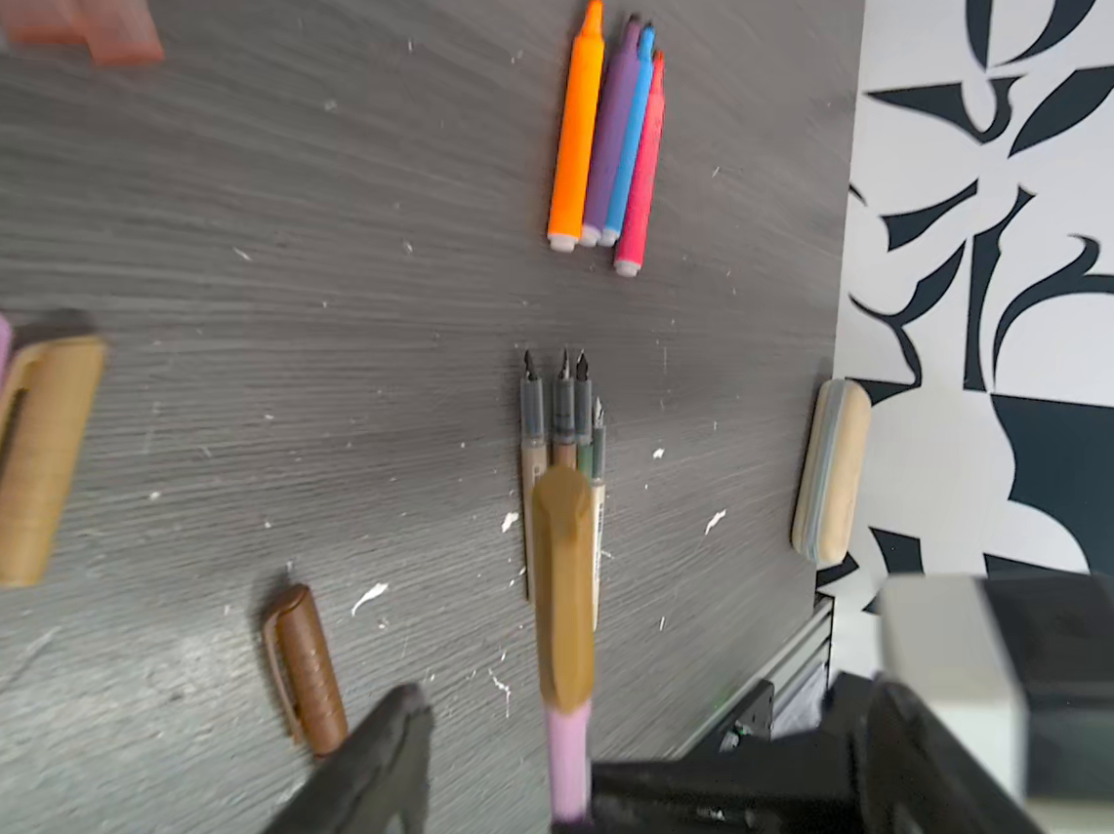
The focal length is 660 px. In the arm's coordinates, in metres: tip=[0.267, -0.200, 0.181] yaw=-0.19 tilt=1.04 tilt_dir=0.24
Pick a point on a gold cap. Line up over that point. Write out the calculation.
Gold cap: at (561, 594)
Where the gripper would land: (125, 514)
Offset right in the picture ≈ 0.027 m
Offset up in the picture ≈ 0.000 m
Picture right, in the arm's axes = (cos(yaw), sin(yaw)) = (cos(-0.19), sin(-0.19)) = (0.982, -0.189)
Picture up, in the arm's axes = (-sin(yaw), cos(yaw)) = (0.189, 0.982)
Move = offset right × picture right + offset up × picture up = 0.027 × (0.982, -0.189) + 0.000 × (0.189, 0.982) = (0.027, -0.005) m
New position = tip + move = (0.267, -0.200) + (0.027, -0.005) = (0.294, -0.205) m
Distance to move = √(0.027² + (-0.005)²) = 0.027 m
Lined up already (within 0.02 m)? 0.027 ≥ 0.02, so no
